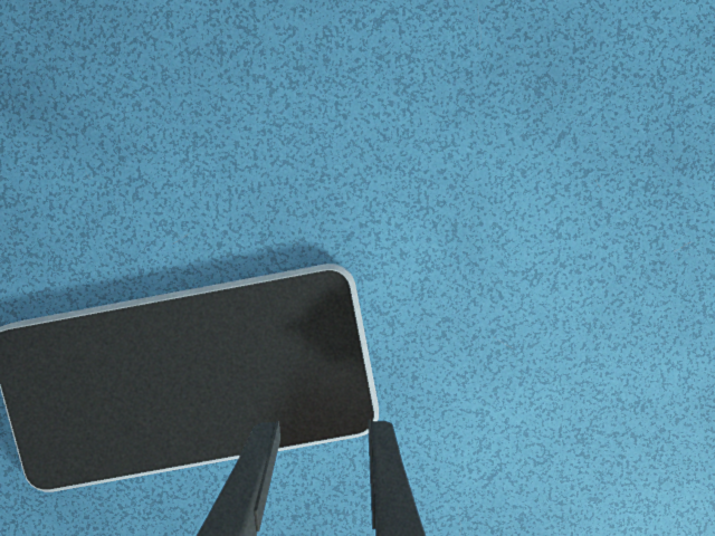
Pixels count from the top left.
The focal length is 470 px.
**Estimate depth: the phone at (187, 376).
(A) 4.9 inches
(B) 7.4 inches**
B

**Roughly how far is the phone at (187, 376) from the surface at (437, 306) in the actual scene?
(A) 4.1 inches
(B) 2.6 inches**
A

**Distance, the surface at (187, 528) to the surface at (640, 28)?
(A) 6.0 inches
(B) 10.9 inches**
B

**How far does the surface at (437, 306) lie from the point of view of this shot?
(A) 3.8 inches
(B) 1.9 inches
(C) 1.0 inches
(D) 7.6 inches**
D

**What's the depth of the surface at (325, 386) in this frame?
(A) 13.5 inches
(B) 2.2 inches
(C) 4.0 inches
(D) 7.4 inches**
D

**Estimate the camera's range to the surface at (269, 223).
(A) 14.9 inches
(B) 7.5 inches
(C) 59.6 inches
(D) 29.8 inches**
B

